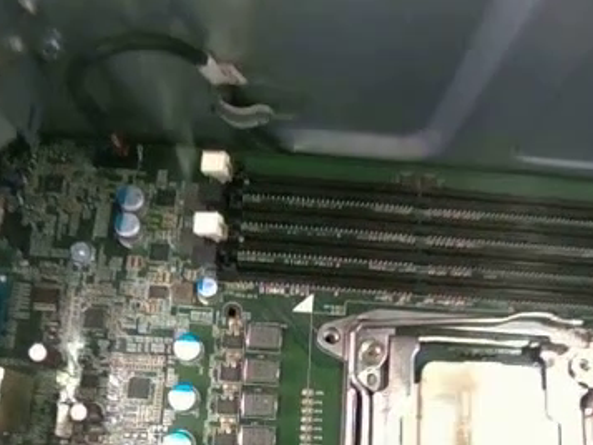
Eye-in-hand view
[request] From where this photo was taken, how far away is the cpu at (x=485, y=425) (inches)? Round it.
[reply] 8 in
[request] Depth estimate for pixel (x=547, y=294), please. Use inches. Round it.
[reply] 9 in
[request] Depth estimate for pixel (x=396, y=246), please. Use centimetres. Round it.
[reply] 22 cm
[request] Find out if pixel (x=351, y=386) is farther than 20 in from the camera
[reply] nope
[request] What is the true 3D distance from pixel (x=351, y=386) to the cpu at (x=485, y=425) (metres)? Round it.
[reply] 0.04 m
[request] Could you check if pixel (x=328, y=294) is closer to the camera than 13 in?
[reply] yep
